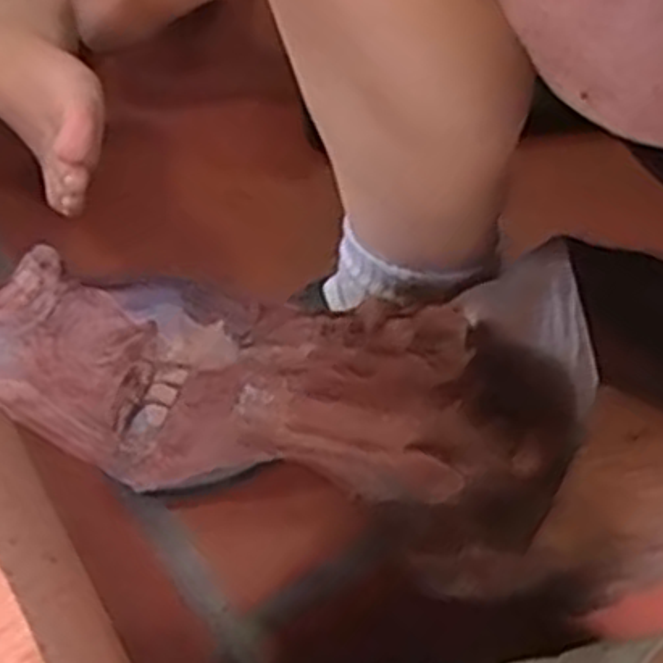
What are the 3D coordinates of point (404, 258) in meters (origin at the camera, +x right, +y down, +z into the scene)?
(0.034, -0.034, 0.461)

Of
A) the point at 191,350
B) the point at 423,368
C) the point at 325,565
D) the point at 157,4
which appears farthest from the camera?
the point at 157,4

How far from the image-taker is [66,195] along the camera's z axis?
1.727ft

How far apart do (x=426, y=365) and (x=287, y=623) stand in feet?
0.62

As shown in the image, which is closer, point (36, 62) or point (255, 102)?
point (36, 62)

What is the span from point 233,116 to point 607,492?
0.46 meters

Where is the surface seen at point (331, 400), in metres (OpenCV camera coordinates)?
(0.000, 0.025, 0.357)

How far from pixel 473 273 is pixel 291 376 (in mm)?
159

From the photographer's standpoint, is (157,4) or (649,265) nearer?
(649,265)

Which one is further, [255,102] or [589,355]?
[255,102]

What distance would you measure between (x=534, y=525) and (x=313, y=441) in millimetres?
95

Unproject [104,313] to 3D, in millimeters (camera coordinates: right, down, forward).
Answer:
(-71, -6, 303)

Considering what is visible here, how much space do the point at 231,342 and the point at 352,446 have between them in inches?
2.89

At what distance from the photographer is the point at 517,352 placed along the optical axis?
0.41 metres

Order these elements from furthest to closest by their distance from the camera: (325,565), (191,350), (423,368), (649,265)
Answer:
(325,565)
(649,265)
(423,368)
(191,350)

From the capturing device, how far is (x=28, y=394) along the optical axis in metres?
0.32

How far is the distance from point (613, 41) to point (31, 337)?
19.6 cm

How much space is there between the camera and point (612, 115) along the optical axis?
0.717 feet

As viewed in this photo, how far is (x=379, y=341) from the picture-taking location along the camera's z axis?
0.37 metres

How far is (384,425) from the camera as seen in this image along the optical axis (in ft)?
1.21

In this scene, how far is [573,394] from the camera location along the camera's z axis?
389 millimetres

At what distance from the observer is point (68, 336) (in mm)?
304

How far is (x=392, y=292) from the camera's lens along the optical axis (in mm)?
481
